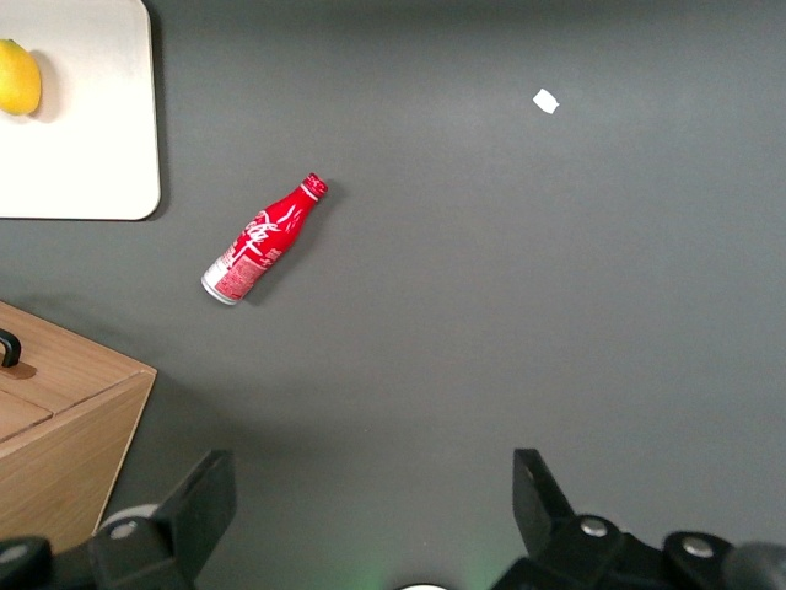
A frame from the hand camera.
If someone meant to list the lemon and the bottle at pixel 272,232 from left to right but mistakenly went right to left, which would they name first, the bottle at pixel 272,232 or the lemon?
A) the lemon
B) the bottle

B

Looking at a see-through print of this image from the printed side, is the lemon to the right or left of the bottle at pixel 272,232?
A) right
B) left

B

